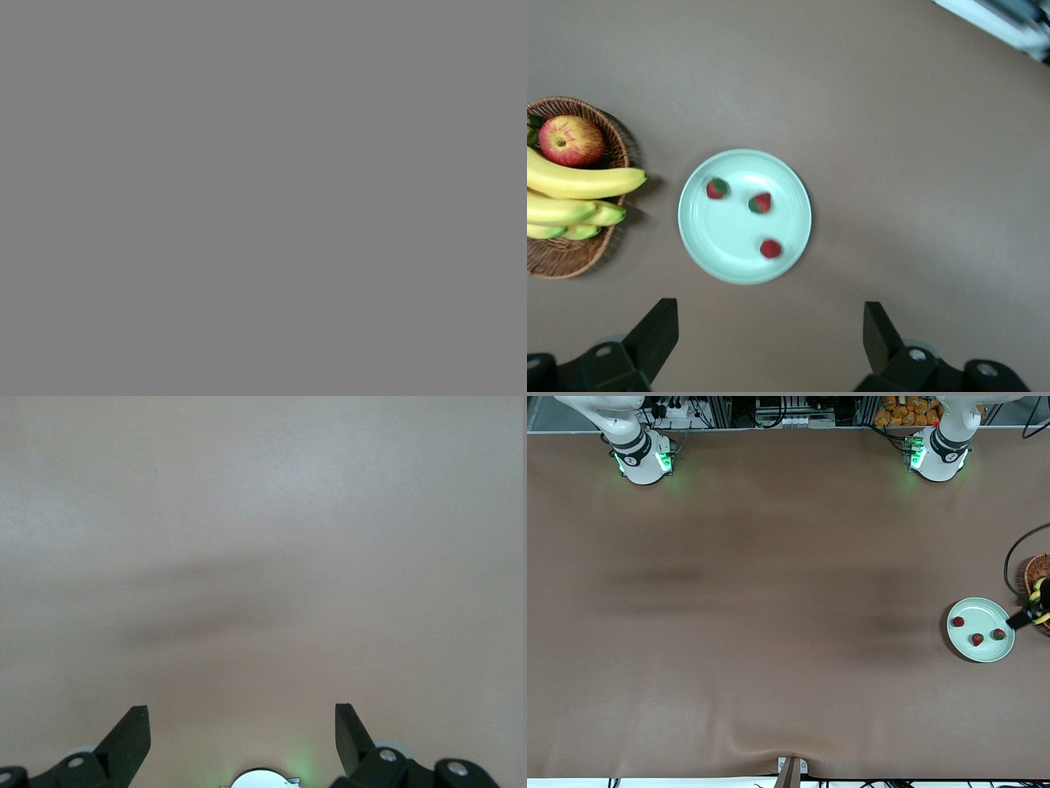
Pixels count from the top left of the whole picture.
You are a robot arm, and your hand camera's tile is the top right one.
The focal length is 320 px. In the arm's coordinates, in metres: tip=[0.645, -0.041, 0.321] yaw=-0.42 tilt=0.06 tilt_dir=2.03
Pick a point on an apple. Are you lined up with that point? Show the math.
Apple: at (572, 138)
Where the gripper would land: (793, 230)
Error right in the image ≈ -0.291 m
Error up in the image ≈ 0.135 m
Image right, in the arm's axes = (cos(yaw), sin(yaw)) = (cos(-0.42), sin(-0.42)) = (0.913, -0.408)
Image up, in the arm's axes = (-sin(yaw), cos(yaw)) = (0.408, 0.913)
Move = error right * image right + error up * image up = -0.291 * (0.913, -0.408) + 0.135 * (0.408, 0.913) = (-0.211, 0.242) m
Target = tip + move = (0.645, -0.041) + (-0.211, 0.242) = (0.434, 0.201) m
Distance to move = sqrt((-0.211)^2 + 0.242^2) = 0.321 m
Lined up (within 0.02 m)? 0.321 >= 0.02, so no
